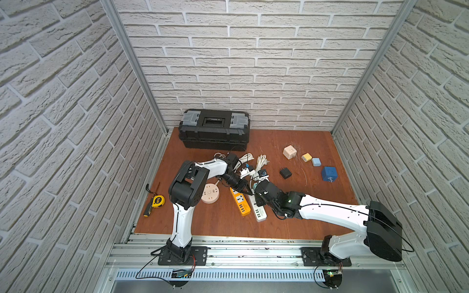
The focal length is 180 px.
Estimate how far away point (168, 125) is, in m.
1.24
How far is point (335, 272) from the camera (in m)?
0.72
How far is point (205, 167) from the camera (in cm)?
60.4
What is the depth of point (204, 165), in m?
0.61
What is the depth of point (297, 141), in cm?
118.9
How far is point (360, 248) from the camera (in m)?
0.52
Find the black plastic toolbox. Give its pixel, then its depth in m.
(212, 130), 1.000 m
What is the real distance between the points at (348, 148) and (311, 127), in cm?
27.3
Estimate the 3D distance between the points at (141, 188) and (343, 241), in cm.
99.0
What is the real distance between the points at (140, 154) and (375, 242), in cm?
105.6
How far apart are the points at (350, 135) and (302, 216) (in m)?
0.77
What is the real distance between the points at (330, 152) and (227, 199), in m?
0.71
